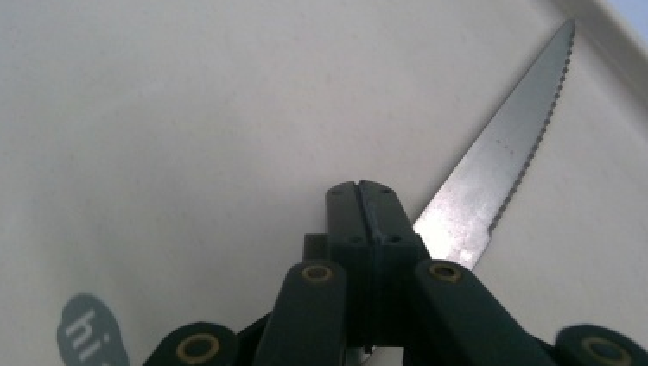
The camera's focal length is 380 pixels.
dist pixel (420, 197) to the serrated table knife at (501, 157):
3cm
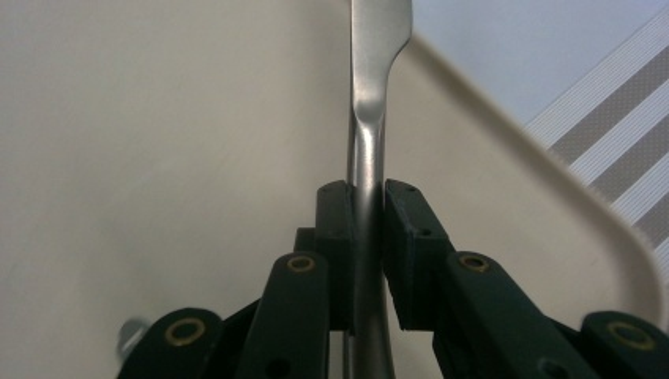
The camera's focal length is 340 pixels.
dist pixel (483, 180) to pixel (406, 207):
8cm
